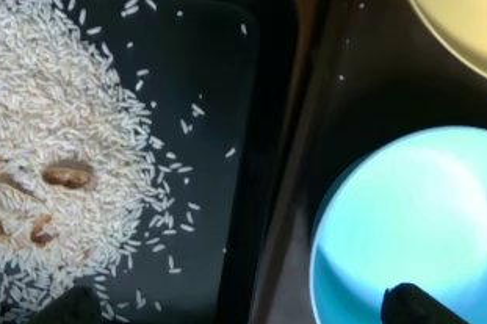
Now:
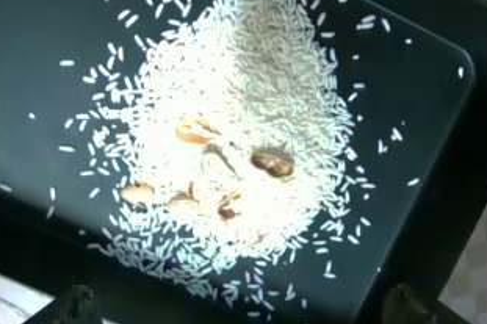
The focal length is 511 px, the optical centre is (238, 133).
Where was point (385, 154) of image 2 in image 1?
[192, 132]
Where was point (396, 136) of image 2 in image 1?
[198, 112]
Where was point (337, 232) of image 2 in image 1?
[168, 225]
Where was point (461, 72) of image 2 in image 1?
[244, 29]
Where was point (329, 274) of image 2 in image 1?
[174, 269]
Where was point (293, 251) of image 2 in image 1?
[129, 256]
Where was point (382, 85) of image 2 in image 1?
[167, 64]
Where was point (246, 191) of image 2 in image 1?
[54, 211]
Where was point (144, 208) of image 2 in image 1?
out of view
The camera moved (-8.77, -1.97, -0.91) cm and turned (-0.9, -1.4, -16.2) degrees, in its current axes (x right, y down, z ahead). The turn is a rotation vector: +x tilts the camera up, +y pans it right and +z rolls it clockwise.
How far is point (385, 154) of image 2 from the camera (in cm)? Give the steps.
Same point in image 1: (192, 132)
Lens distortion: small
Without the rotation = (192, 132) rotated by (0.9, 1.4, 16.2) degrees = (208, 113)
Parallax in x = 208 - 385 = -177 px
Pixels from centre = 208 - 238 = -30 px
Depth = (focal length * move right - pixels from centre * move ahead) / parallax = (511 * (-8.77) - (-30) * (-0.91)) / (-177) = (-4481.47 - 27.3) / (-177) = -4508.77 / (-177) = 25.5 cm
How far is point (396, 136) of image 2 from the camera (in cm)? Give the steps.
Same point in image 1: (198, 112)
Lens distortion: small
Without the rotation = (198, 112) rotated by (0.9, 1.4, 16.2) degrees = (219, 96)
Parallax in x = 219 - 396 = -177 px
Pixels from centre = 219 - 238 = -19 px
Depth = (focal length * move right - pixels from centre * move ahead) / parallax = (511 * (-8.77) - (-19) * (-0.91)) / (-177) = (-4481.47 - 17.29) / (-177) = -4498.76 / (-177) = 25.4 cm
